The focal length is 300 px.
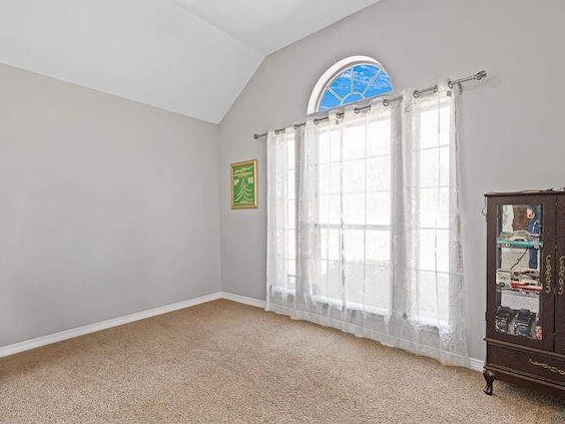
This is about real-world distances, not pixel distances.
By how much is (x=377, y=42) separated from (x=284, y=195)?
70.3 inches

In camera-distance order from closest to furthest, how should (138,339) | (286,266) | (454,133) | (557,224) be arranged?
(557,224)
(454,133)
(138,339)
(286,266)

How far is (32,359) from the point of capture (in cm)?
250

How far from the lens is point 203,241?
13.8 feet

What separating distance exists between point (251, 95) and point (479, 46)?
2528 mm

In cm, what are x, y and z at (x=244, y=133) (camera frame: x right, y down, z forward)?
(-51, -106, 407)

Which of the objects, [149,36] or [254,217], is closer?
[149,36]

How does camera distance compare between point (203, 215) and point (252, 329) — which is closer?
point (252, 329)

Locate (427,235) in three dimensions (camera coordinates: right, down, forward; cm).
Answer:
(120, 19, 253)

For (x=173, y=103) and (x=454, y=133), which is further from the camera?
(x=173, y=103)

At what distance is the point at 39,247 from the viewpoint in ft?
9.09

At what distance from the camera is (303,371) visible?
7.58ft

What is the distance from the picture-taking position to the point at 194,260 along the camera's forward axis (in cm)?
409

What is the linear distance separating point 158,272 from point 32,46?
2542 mm

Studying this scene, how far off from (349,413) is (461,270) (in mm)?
1345

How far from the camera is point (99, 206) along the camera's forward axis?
3.19 metres

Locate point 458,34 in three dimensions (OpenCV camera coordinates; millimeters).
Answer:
(1371, -1386, 2389)

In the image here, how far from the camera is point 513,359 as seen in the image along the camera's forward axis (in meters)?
1.93

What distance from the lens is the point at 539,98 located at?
2084mm

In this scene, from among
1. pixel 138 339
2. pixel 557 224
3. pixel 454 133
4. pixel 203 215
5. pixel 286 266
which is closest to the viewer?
pixel 557 224

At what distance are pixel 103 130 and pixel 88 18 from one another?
105cm

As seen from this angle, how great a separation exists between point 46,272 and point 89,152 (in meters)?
1.25

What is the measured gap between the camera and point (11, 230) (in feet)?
8.60
